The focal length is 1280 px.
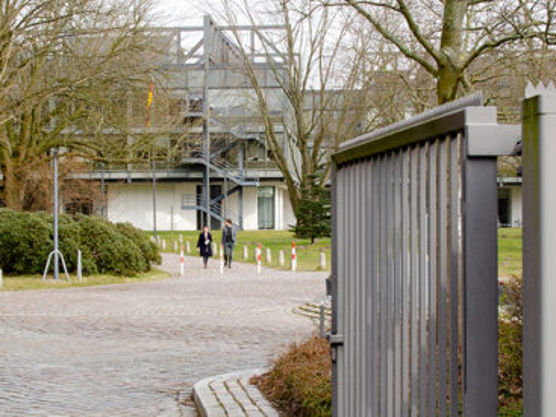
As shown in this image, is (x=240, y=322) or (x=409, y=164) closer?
(x=409, y=164)

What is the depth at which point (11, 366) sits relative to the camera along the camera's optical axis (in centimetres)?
1122

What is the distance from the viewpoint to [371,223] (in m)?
3.63

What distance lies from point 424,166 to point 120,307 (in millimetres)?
16555

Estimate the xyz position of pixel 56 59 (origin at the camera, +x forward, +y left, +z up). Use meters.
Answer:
(32.22, 5.61, 3.76)

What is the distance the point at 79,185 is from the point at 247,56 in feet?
30.1

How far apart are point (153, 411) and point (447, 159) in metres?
6.09

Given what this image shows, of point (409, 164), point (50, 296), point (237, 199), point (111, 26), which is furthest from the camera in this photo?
point (237, 199)

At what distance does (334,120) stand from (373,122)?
12095 mm

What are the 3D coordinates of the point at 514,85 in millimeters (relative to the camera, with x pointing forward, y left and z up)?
(18990, -3486, 1813)

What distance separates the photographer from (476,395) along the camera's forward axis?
8.68ft

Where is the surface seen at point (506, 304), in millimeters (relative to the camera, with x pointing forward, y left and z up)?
(5776, -1027, -429)

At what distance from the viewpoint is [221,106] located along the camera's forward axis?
61.0m

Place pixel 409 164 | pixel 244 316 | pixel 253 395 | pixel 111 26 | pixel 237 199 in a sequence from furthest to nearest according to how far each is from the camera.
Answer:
pixel 237 199 > pixel 111 26 > pixel 244 316 > pixel 253 395 > pixel 409 164

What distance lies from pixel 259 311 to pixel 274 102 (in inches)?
1356

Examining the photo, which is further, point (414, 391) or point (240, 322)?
point (240, 322)

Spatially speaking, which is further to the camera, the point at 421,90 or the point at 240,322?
the point at 421,90

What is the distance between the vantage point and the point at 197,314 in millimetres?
17709

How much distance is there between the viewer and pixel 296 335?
14.0 metres

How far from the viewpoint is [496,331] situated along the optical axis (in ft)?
8.63

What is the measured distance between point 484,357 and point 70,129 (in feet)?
120

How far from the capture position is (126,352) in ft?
40.8

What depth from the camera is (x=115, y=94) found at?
33.3 meters
